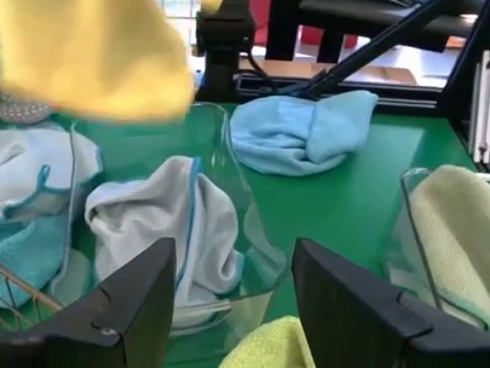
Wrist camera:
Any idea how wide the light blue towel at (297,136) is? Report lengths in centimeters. 17.9 cm.
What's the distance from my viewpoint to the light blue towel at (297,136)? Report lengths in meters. 0.512 m.
